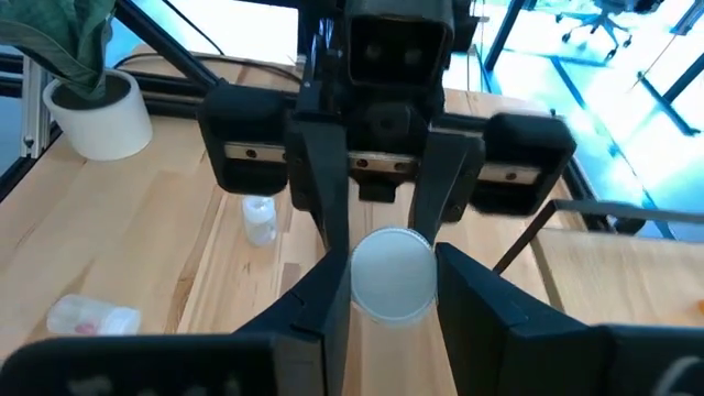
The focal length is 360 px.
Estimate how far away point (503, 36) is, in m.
2.490
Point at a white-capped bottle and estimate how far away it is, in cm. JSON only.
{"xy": [257, 205], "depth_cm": 36.9}
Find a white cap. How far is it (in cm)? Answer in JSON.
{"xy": [392, 259], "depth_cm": 9.9}
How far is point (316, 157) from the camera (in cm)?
16.5
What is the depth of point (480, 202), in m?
0.192
